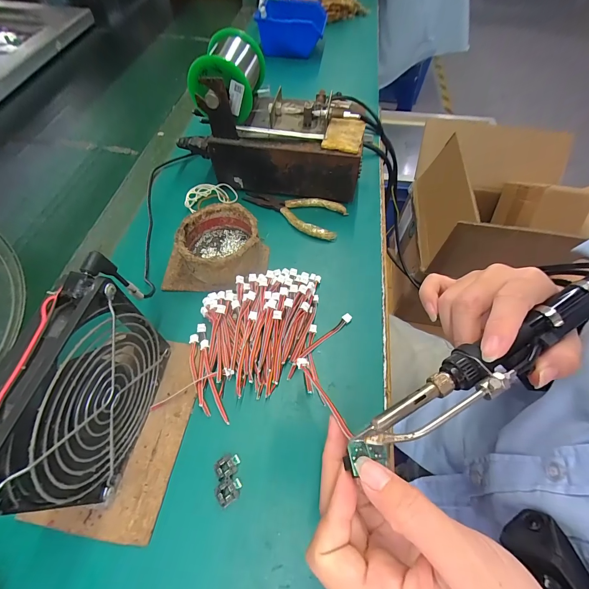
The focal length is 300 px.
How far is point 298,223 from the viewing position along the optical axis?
14.08 inches

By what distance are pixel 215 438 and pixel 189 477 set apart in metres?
0.030

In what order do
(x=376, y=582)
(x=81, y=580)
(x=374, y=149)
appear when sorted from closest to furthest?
(x=376, y=582)
(x=81, y=580)
(x=374, y=149)

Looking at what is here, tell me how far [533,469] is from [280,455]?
0.606ft

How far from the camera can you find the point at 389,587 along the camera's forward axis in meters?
0.128

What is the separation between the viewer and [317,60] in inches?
25.62

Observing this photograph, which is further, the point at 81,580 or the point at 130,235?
the point at 130,235

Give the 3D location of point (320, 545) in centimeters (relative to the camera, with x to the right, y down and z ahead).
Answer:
(1.2, 11.4, 14.1)

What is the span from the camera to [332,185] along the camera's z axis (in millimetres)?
367

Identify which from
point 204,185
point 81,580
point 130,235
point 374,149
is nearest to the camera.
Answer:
point 81,580

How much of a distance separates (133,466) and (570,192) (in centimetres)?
89.2

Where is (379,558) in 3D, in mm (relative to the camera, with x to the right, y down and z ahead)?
(38, 119, 140)

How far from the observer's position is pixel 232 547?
21.1cm

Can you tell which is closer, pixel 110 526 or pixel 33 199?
pixel 110 526

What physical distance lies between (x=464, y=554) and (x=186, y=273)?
30.3 centimetres

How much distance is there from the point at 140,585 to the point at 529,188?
36.39 inches

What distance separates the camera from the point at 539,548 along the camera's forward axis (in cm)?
17.6

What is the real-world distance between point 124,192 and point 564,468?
20.17 inches

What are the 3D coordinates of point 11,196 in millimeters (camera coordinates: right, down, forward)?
(-367, -127, 388)

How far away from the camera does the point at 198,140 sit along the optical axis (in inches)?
14.43

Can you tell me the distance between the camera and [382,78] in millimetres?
1115

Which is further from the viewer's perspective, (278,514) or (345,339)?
(345,339)

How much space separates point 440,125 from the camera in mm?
1149
